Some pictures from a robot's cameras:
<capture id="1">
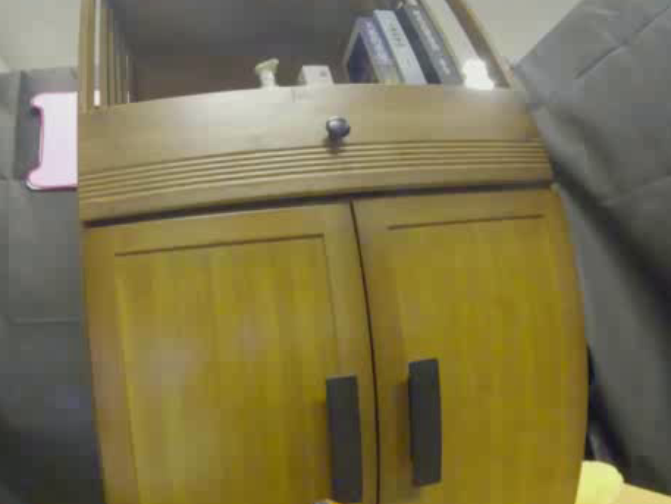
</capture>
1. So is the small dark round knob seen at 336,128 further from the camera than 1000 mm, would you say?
No.
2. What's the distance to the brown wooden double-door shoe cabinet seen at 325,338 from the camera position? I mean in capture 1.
458 mm.
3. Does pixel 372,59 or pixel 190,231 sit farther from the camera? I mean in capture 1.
Pixel 372,59.
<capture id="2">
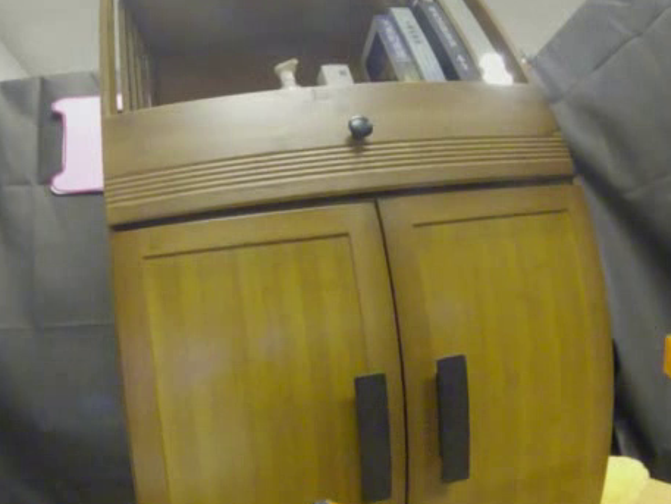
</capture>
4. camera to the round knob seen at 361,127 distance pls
507 mm.
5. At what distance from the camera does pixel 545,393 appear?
488 mm.
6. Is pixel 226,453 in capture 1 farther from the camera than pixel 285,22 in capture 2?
No.
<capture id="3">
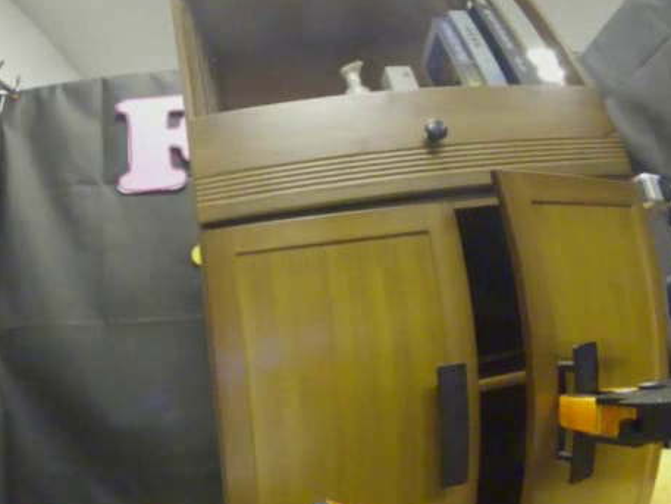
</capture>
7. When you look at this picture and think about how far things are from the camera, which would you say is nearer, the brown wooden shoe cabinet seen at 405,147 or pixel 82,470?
The brown wooden shoe cabinet seen at 405,147.
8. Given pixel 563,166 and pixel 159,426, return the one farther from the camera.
Pixel 159,426.
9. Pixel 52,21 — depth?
2229 mm.
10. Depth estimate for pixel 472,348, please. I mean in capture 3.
493 mm.
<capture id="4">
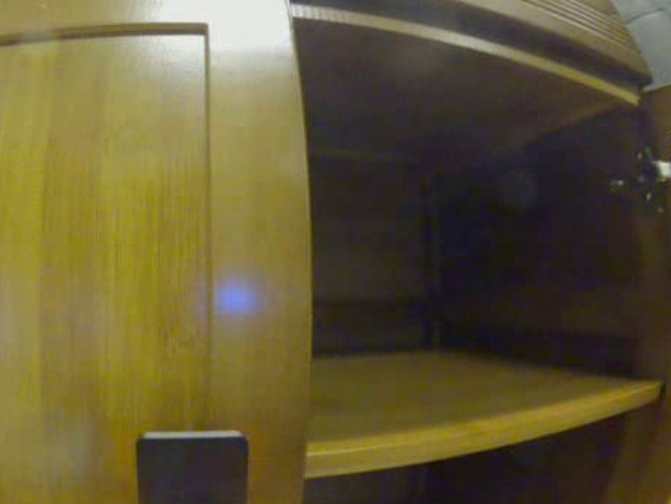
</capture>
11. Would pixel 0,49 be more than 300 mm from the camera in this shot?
No.
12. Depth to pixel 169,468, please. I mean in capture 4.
99 mm.
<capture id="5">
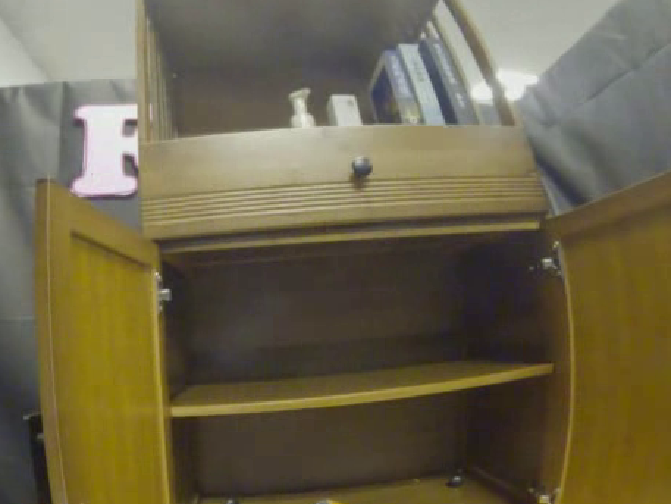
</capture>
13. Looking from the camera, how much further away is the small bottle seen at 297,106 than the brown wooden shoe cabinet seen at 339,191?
327 mm.
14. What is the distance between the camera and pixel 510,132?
707 mm.
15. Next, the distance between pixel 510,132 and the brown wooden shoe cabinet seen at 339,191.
319 mm.
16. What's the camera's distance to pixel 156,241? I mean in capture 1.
436 mm.
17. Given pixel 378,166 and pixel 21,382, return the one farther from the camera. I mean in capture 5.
Pixel 21,382.
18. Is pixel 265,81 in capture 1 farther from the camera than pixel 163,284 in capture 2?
Yes.
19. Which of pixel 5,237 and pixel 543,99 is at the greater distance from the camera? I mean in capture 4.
Pixel 543,99.
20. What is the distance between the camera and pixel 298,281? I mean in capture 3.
493 mm.
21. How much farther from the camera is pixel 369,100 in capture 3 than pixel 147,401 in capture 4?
416 mm.
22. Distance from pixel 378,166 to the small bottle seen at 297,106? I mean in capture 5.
395 mm.
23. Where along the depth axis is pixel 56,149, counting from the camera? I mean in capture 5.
1200 mm.
